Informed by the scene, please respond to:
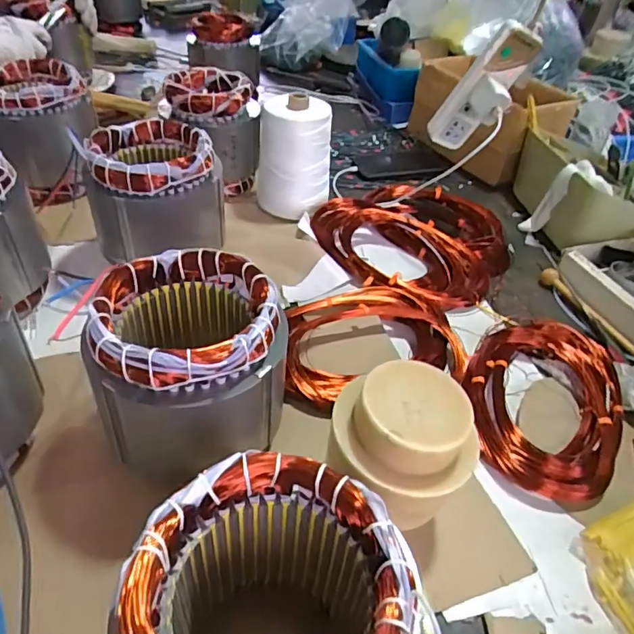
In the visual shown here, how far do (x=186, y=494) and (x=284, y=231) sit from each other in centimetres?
54.1

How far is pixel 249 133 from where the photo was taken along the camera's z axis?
80.6cm

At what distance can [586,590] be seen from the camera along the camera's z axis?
0.405 metres

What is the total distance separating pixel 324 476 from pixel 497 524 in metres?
0.243

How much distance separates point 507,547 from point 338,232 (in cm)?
48.4

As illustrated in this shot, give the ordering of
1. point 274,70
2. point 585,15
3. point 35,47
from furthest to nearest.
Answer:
point 585,15
point 274,70
point 35,47

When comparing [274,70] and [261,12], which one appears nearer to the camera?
[274,70]

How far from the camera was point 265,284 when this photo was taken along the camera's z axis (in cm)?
40.8

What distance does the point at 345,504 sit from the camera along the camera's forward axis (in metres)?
0.284

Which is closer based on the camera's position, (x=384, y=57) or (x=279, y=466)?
(x=279, y=466)

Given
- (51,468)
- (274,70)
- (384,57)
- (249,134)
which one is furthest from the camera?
(274,70)

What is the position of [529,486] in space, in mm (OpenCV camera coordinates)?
(202, 161, 479)

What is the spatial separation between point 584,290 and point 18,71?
88.5 cm

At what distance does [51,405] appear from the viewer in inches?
19.62

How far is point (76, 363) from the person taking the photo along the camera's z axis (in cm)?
53.7

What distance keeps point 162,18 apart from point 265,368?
1.682 metres

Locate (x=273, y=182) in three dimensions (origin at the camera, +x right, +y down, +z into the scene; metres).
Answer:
(-0.067, -0.206, 0.773)

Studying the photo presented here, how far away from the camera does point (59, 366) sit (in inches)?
20.83

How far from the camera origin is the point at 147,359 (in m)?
0.339

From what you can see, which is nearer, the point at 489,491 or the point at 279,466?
the point at 279,466

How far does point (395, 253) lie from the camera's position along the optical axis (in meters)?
0.765

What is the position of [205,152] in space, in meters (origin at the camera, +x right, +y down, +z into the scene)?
(-0.129, -0.191, 0.584)

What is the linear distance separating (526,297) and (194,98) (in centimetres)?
55.4
